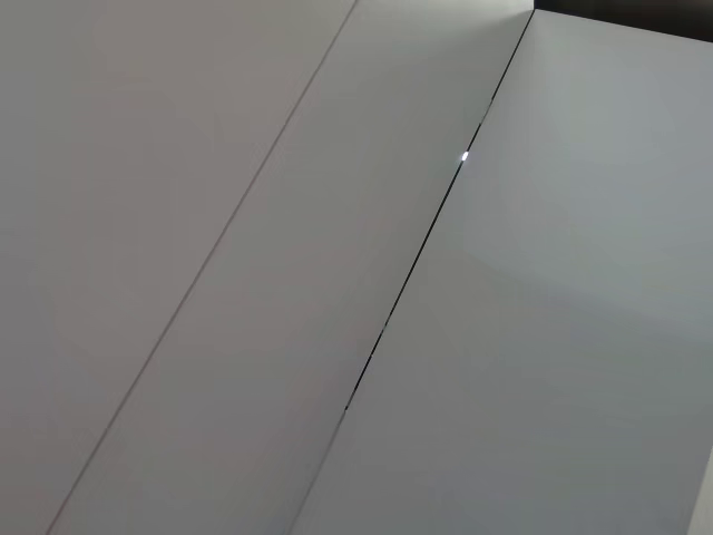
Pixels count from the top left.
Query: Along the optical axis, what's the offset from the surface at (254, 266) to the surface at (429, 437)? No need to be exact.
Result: The gap is 262 mm.
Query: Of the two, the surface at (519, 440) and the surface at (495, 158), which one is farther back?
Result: The surface at (495, 158) sits farther back.
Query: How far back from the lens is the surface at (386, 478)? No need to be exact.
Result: I'd estimate 792 mm.
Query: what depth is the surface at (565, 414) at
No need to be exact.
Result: Somewhere near 777 mm.
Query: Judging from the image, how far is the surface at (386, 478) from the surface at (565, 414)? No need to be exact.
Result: I get 218 mm.
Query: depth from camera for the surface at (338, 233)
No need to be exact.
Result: Depth: 655 mm.
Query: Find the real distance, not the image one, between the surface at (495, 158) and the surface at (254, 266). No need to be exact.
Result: Best guess: 498 mm.
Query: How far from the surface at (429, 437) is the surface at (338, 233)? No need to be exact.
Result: Just about 293 mm.
